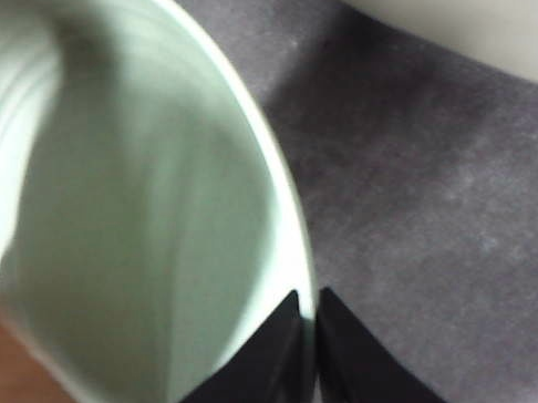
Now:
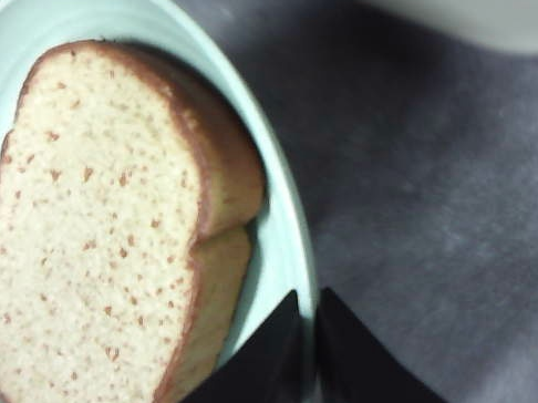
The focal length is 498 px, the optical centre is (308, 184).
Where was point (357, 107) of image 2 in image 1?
[407, 127]
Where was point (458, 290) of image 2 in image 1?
[493, 285]
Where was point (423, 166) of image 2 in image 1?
[464, 179]
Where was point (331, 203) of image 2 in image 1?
[382, 207]
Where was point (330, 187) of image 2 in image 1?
[381, 194]
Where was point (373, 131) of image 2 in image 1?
[421, 147]
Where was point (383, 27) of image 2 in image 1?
[432, 60]
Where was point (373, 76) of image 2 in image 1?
[422, 102]
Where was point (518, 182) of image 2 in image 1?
out of view
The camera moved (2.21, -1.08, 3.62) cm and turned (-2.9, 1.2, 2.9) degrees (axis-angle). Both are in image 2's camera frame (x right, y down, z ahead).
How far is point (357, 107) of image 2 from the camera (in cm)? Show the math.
Match in image 1: (407, 127)
Lens distortion: small
With the camera's turn undone = (407, 127) rotated by (2.9, -1.2, -2.9) degrees = (393, 97)
Disparity in x = 393 − 357 = 36 px
Pixels from centre = 393 − 308 = 85 px
Depth = (focal length × move right − pixels from centre × move ahead) / disparity = (498 × 2.21 − 85 × 3.62) / 36 = (1100.58 − 307.7) / 36 = 792.88 / 36 = 22.0 cm
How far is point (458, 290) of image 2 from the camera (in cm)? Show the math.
Match in image 1: (493, 285)
Lens distortion: small
With the camera's turn undone = (493, 285) rotated by (2.9, -1.2, -2.9) degrees = (484, 249)
Disparity in y = 249 − 290 = -41 px
Pixels from centre = 249 − 184 = 65 px
Depth = (focal length × move down − pixels from centre × move ahead) / disparity = (498 × (-1.08) − 65 × 3.62) / (-41) = (-537.84 − 235.3) / (-41) = -773.14 / (-41) = 18.9 cm
